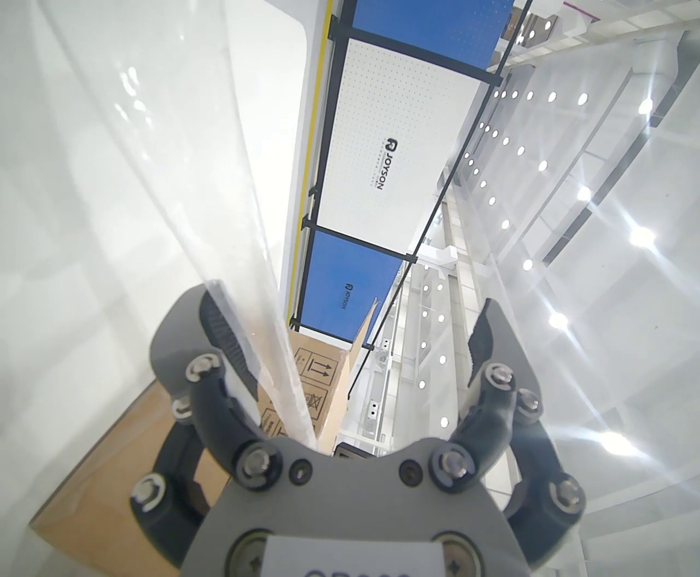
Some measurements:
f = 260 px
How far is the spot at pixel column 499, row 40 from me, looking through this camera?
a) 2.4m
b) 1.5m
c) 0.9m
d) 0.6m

b

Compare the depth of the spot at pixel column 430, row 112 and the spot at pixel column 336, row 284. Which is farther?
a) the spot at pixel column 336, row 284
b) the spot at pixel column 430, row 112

a

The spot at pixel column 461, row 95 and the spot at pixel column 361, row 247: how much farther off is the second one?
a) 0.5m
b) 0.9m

b

